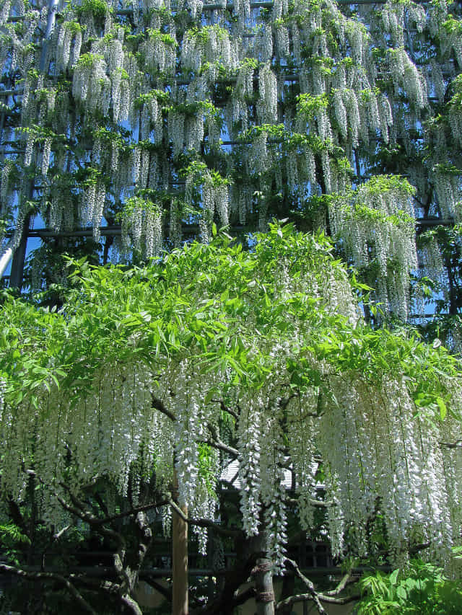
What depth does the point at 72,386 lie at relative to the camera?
10.2ft

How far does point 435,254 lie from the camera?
7547mm

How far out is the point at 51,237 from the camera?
8.30 m

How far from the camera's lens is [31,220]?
8.42m

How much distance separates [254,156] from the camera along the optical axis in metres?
8.13

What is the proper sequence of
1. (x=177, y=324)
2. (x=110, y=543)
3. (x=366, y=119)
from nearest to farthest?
(x=177, y=324) → (x=110, y=543) → (x=366, y=119)

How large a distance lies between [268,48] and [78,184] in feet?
13.5

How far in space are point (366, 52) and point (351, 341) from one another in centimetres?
777

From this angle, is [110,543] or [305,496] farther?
[110,543]

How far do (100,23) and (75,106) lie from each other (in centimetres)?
191

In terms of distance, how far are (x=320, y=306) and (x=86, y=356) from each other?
161cm

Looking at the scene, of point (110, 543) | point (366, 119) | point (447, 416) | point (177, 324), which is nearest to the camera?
point (177, 324)

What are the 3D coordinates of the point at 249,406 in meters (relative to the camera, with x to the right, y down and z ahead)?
(0.11, 0.62, 3.28)

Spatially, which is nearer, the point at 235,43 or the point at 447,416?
the point at 447,416

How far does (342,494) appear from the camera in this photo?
3.31 metres

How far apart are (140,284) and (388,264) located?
4431 mm

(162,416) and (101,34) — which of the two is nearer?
(162,416)

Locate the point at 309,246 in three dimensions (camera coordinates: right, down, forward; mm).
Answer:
(580, -454, 3918)

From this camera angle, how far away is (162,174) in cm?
852

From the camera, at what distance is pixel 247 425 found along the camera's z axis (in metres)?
3.22

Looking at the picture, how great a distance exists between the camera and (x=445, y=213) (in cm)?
775

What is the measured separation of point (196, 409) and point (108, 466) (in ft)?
2.74

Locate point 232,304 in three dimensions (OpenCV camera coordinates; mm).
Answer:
(11, -17, 3154)
